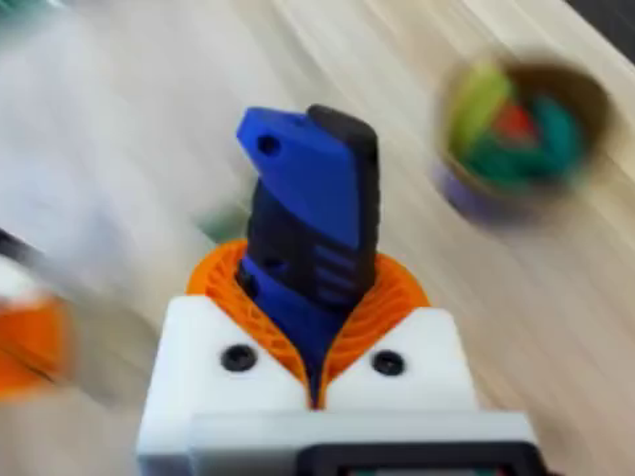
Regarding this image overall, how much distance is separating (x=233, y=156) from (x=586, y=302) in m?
0.371

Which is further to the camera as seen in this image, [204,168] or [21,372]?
[204,168]

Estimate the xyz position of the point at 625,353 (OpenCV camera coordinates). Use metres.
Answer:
(0.261, 0.098, 0.417)

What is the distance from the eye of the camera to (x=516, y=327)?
43.2 centimetres

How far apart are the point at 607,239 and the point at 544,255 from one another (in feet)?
0.193

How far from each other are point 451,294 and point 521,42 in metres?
0.297

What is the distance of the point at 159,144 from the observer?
0.541 metres

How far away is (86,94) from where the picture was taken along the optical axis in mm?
582

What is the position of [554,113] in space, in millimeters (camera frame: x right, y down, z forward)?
(200, -106, 410)

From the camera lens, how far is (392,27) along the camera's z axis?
1.850ft

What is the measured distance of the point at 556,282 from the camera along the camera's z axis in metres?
0.441

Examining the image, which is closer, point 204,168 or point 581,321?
point 581,321

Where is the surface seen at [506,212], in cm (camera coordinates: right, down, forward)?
(16.5, -2.3, 42.8)

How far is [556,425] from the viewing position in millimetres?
406

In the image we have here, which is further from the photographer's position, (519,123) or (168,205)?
(168,205)

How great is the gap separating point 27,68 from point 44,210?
0.219 metres

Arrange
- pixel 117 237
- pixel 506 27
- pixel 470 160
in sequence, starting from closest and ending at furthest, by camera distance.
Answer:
1. pixel 470 160
2. pixel 117 237
3. pixel 506 27

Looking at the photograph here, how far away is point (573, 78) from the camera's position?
16.10 inches

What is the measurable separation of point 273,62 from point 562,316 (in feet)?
1.337

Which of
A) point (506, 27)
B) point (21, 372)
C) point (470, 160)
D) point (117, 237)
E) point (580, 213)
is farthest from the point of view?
point (506, 27)

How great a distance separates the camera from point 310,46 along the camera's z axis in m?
0.568

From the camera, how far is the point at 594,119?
1.312 ft

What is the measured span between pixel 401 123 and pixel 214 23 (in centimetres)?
27.8
